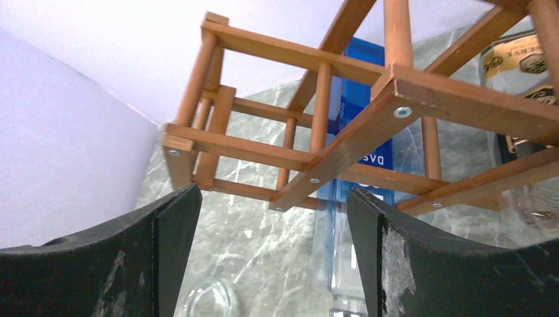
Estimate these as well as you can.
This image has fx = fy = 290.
The camera sees the surface at (x=99, y=35) at a depth of 0.489 metres.
The distance from the surface at (x=433, y=241) to the surface at (x=447, y=247) is 0.008 metres.
Looking through the camera, the surface at (x=539, y=147) is about 0.178 metres away.
